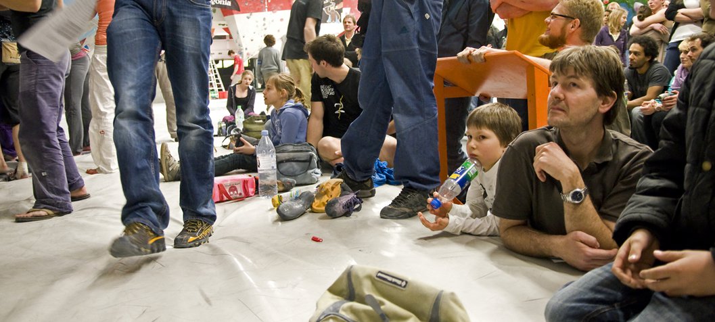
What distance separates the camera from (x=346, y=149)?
2.69 metres

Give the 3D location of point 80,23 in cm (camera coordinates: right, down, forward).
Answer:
(-85, -42, 158)

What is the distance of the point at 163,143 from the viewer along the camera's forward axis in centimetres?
366

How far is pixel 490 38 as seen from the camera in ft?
17.0

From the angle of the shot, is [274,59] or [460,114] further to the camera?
[274,59]

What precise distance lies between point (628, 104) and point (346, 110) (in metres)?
2.18

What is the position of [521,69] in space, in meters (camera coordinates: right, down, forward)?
(0.66, -0.37, 2.07)

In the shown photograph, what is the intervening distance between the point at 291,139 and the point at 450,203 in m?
1.85

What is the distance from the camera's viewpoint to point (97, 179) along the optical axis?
3.68 meters

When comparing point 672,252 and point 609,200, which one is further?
point 609,200

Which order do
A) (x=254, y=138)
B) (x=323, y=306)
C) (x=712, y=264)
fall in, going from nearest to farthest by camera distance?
(x=712, y=264), (x=323, y=306), (x=254, y=138)

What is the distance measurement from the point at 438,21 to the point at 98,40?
8.79ft

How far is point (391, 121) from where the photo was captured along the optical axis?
12.0 feet

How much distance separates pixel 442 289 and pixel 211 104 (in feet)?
37.4

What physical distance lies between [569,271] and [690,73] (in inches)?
28.9

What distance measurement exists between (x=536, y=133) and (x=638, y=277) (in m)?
0.74

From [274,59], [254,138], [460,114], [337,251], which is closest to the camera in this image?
[337,251]

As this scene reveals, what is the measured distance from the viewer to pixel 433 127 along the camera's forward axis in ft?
7.75

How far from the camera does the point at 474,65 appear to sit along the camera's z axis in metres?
2.26

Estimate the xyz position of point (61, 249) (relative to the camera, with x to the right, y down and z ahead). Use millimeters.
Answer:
(-1192, 355, 2074)

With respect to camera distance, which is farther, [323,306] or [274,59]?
[274,59]

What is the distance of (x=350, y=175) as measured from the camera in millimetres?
2748

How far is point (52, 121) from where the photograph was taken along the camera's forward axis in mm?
2527
